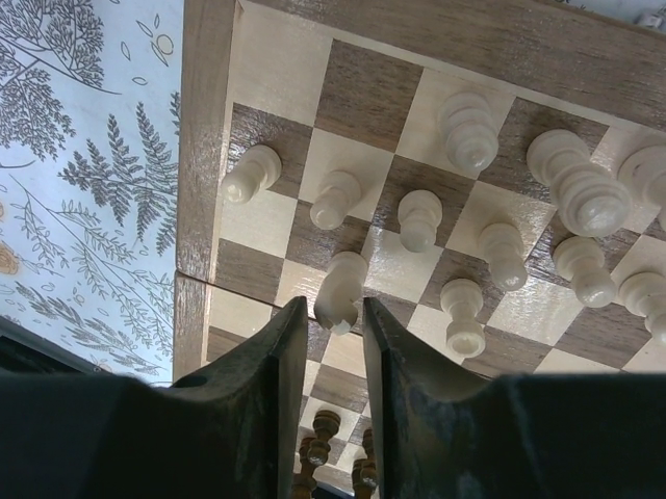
Operator: Which object lies further away from the lens, the pale pawn at (343, 281) or the surface at (572, 392)?
Robot: pale pawn at (343, 281)
Operator: Report the depth value at the surface at (99, 163). Give it in centimetres. Digits only.
Robot: 20.5
Operator: What's the difference between how far the surface at (378, 18) is and how far the surface at (628, 197) is from the camera, in centimetres? Digits only.
Robot: 2.9
Operator: I'd like the distance from the camera to the surface at (436, 43). Give it in centimetres. Digits only.
Robot: 12.5
Operator: How much distance separates the camera from the surface at (156, 222), in centimetres? Digits only.
Robot: 21.7
Operator: If you stretched a string from the surface at (637, 131) straight to the pale pawn at (343, 281), how long would it be, in centimetres? Digits only.
Robot: 10.7
